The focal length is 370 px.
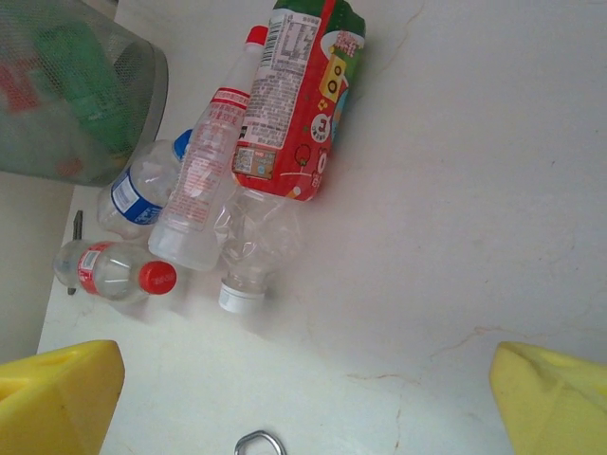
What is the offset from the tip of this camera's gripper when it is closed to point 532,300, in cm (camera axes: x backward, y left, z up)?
(-7.2, -10.2, 0.1)

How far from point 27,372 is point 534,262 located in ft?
0.613

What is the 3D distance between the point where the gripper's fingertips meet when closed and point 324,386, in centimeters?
15.3

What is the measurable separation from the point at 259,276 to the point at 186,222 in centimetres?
6.6

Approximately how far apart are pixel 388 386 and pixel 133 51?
1.528 ft

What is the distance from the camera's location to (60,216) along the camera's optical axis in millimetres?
686

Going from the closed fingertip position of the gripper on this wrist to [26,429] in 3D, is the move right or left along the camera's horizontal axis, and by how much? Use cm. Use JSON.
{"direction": "left", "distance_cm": 4.9}

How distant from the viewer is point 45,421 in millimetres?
69

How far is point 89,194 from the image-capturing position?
598 millimetres

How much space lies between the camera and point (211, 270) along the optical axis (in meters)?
0.334

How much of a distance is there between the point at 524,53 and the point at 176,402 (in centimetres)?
36.6

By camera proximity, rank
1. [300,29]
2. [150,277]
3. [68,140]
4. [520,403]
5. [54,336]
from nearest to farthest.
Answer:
[520,403] → [300,29] → [150,277] → [68,140] → [54,336]

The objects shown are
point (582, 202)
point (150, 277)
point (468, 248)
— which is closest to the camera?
point (582, 202)

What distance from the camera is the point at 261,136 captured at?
8.79 inches

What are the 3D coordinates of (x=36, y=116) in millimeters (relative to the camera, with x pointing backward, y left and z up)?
(-375, 269, 113)

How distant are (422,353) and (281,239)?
129mm

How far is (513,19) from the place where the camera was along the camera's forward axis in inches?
7.64

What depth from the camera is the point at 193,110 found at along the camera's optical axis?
1.350 feet

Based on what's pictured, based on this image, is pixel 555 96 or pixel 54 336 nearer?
pixel 555 96

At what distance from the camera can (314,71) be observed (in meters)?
0.218

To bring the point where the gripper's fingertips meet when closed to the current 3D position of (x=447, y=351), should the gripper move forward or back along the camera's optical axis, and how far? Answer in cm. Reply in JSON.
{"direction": "forward", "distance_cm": 9.3}

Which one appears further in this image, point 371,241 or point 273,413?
point 273,413

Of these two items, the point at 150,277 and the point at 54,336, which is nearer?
the point at 150,277

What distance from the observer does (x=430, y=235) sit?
204 millimetres

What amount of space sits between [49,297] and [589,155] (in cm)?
81.2

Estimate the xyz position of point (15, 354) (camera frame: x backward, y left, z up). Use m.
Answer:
(-0.664, 0.515, -0.228)

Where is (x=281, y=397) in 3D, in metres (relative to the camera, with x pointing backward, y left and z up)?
(-0.254, 0.014, -0.116)
